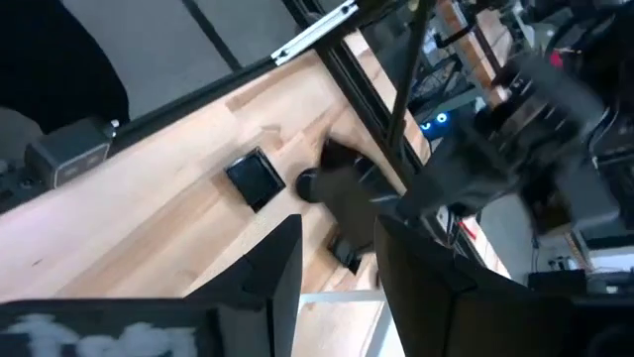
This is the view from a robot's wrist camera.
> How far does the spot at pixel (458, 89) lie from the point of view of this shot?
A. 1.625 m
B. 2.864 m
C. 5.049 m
A.
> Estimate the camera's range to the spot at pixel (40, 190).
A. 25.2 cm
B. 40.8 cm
A.
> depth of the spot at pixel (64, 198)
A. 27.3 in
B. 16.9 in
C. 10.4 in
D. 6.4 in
C.
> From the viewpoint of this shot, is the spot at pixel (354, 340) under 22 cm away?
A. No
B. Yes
A.
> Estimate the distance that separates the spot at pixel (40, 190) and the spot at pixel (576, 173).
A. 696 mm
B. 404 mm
B.
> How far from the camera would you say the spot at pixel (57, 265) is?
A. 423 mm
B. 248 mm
B.
